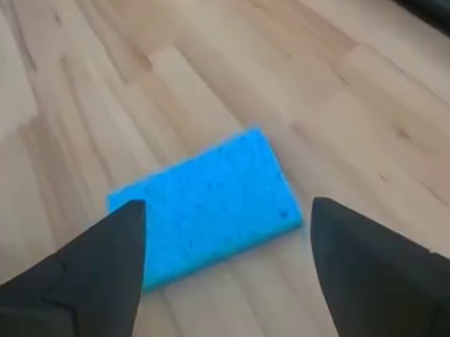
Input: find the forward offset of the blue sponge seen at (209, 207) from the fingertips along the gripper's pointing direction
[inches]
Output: 4.6 in
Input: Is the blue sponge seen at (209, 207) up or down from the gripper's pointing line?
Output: down
